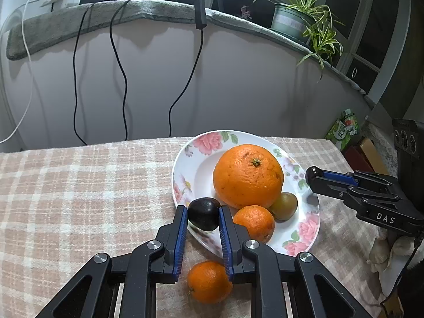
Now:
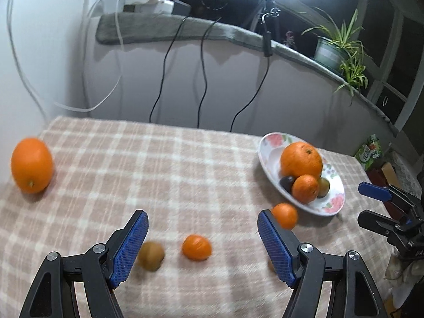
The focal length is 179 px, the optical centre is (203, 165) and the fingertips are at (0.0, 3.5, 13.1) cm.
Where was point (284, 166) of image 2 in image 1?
[218, 189]
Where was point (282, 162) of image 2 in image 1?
[214, 181]
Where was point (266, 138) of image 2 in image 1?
[192, 142]
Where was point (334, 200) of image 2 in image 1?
[304, 225]
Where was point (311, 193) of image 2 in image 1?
[262, 237]
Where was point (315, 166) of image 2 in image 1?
[268, 187]
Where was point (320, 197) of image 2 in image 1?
[283, 221]
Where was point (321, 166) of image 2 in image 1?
[280, 180]
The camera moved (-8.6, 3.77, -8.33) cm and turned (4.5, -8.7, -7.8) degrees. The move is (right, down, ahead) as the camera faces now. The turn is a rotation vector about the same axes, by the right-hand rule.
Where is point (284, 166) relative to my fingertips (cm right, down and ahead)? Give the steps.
Match in image 1: (218, 189)
Lens distortion: too large to triangulate
Estimated depth: about 24.7 cm
Right of the camera: about 12.1 cm
Down from the camera: about 0.2 cm
Offset = (right, down, depth) - fingertips = (12.1, 0.2, 24.7) - (0.0, 3.5, 13.1) = (12.1, -3.3, 11.6) cm
Between the fingers? no
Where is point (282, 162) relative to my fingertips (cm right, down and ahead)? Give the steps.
Match in image 1: (214, 181)
Lens distortion: too large to triangulate
Estimated depth: about 25.3 cm
Right of the camera: about 12.0 cm
Down from the camera: about -0.5 cm
Offset = (right, down, depth) - fingertips = (12.0, -0.5, 25.3) - (0.0, 3.5, 13.1) = (12.0, -4.0, 12.2) cm
Between the fingers? no
